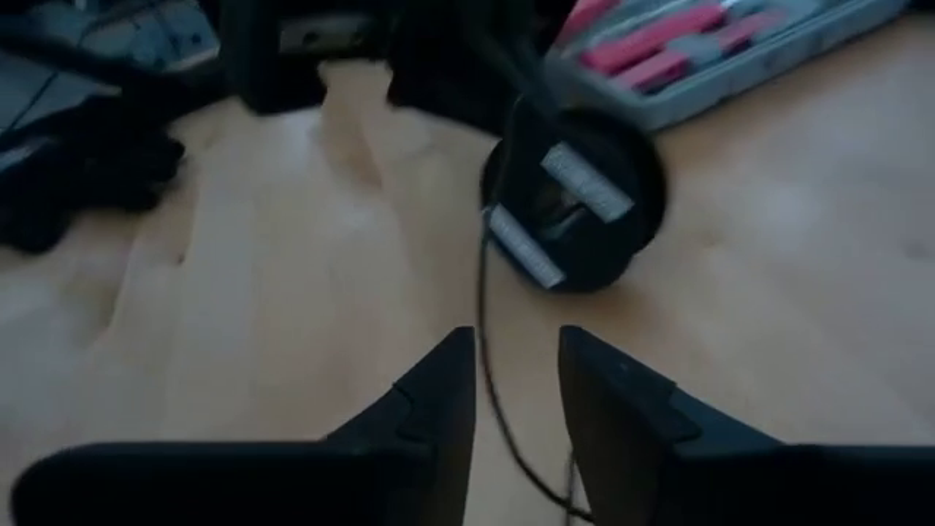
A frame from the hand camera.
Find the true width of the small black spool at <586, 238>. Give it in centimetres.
~6.1 cm.
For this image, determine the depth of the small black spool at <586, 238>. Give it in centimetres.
~17.5 cm.
